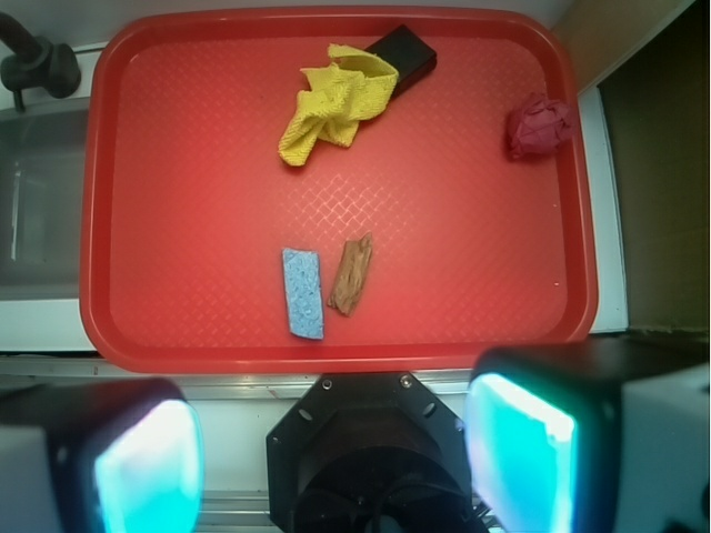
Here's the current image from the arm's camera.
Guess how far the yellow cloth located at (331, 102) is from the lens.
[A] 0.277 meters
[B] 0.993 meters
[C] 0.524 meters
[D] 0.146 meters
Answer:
A
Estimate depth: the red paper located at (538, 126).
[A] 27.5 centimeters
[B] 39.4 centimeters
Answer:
A
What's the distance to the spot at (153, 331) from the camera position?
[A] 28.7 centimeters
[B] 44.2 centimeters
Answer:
A
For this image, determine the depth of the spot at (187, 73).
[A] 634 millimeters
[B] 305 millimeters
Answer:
B
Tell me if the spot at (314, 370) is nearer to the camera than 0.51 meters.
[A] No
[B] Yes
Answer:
B
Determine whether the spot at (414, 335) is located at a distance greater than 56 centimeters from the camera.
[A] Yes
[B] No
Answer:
B
